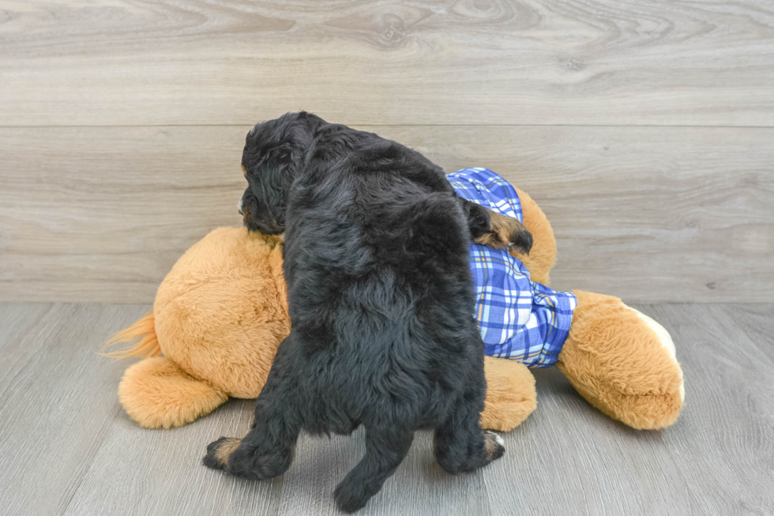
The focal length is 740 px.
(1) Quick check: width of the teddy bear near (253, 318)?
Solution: 22.3 cm.
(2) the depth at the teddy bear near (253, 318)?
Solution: 65.7 cm.
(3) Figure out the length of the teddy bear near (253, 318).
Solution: 48.9 cm.
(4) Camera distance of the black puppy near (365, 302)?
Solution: 52.5 cm.
